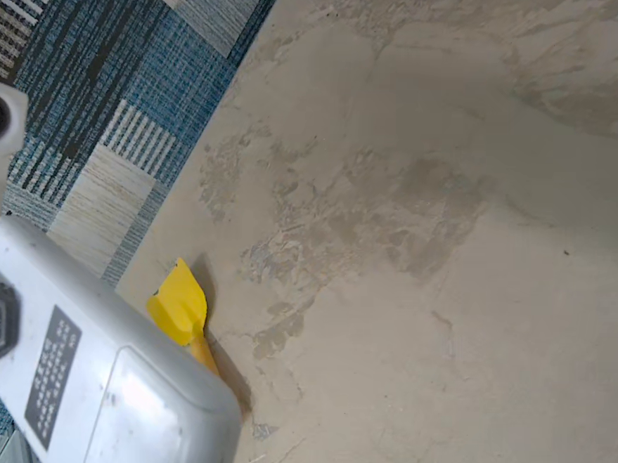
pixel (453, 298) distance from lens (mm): 333
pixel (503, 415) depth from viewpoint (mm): 287
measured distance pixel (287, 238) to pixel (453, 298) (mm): 170
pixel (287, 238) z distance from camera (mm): 456
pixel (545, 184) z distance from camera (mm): 330
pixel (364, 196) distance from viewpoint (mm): 419
